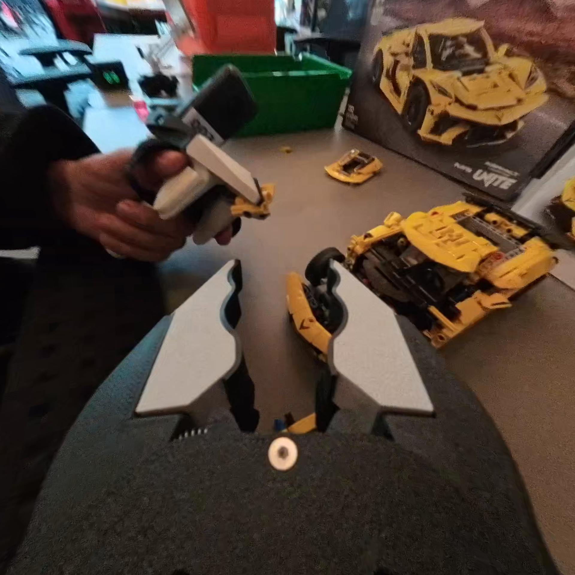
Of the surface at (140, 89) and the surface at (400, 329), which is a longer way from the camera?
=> the surface at (140, 89)
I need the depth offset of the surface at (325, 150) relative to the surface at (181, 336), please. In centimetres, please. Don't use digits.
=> forty centimetres
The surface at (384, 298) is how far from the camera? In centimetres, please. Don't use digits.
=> twenty-one centimetres
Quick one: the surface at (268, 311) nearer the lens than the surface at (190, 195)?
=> no
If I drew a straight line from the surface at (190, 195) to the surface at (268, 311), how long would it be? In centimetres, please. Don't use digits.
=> twelve centimetres
